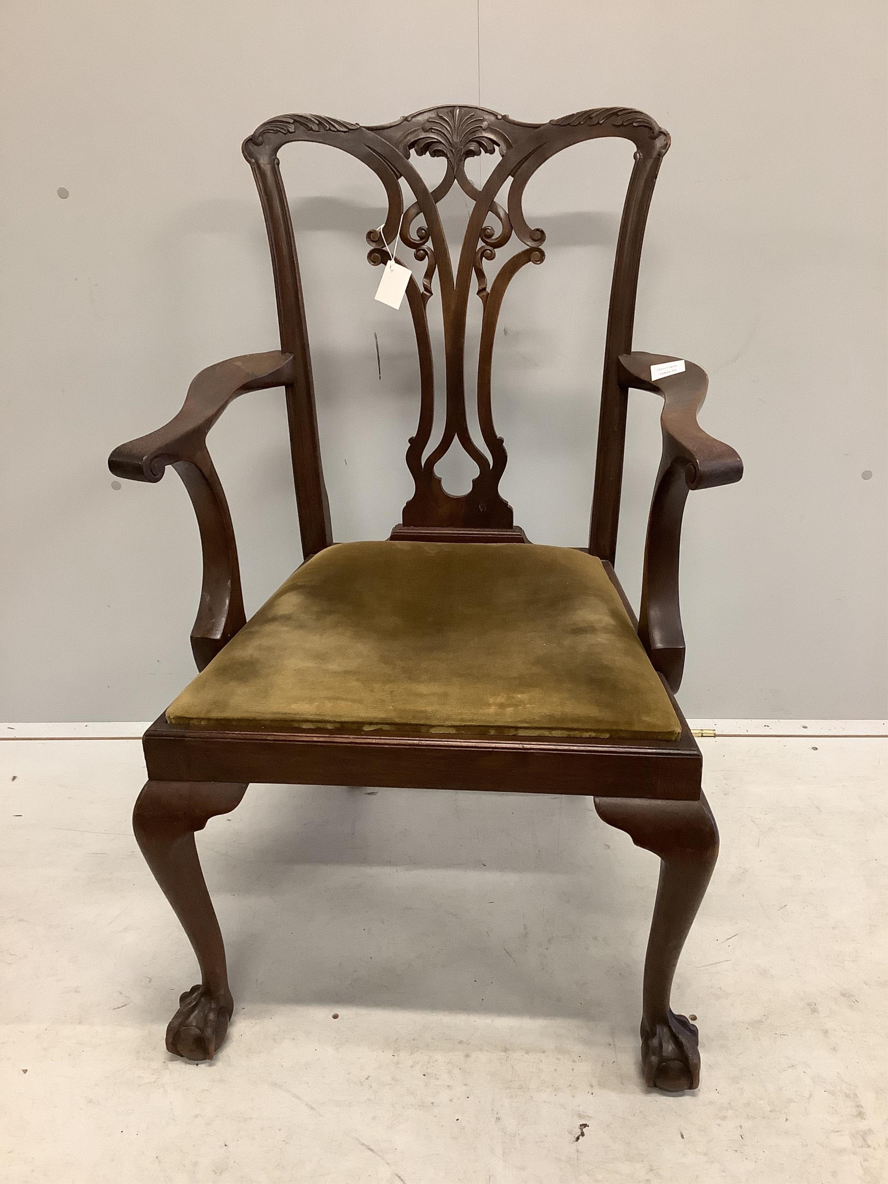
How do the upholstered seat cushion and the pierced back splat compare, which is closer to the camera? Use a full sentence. In this photo, of the upholstered seat cushion and the pierced back splat, the one closer to the camera is the upholstered seat cushion.
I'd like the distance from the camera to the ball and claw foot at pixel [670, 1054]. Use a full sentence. From where the picture was taken, the ball and claw foot at pixel [670, 1054] is about 107 cm away.
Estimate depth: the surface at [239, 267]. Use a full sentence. The z-distance from the camera to the surface at [239, 267] is 153 cm.
